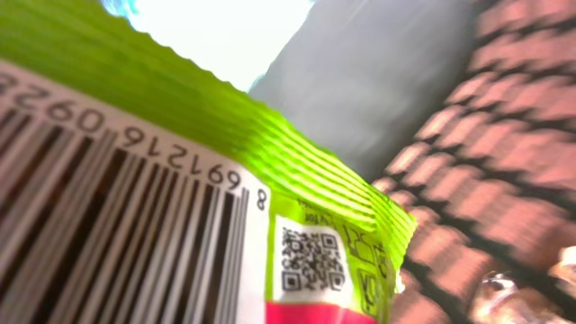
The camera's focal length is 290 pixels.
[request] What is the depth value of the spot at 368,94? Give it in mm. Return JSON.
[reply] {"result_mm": 230}
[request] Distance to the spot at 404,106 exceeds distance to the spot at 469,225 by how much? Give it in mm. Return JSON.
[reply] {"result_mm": 76}
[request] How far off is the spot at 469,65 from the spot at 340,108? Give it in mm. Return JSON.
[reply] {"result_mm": 105}
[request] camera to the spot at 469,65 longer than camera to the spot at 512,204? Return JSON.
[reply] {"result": true}
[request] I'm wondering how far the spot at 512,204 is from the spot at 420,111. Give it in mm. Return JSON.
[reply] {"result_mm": 110}
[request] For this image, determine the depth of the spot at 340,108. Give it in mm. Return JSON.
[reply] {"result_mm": 231}
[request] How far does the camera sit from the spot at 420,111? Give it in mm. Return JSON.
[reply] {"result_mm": 236}
